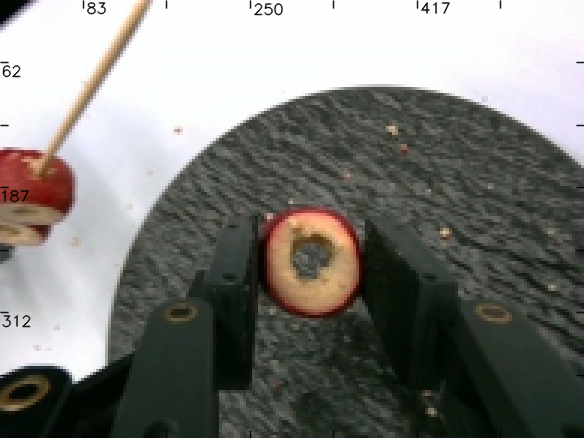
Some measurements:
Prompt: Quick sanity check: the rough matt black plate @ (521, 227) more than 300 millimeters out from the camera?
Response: no

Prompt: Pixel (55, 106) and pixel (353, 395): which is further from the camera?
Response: pixel (55, 106)

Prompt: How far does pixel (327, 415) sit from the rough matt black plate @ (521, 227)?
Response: 103 millimeters

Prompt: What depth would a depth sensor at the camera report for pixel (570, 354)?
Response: 134 millimeters

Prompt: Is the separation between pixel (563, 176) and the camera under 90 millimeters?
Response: no

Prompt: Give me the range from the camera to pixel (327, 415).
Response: 152 millimeters

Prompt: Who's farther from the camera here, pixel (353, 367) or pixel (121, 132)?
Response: pixel (121, 132)

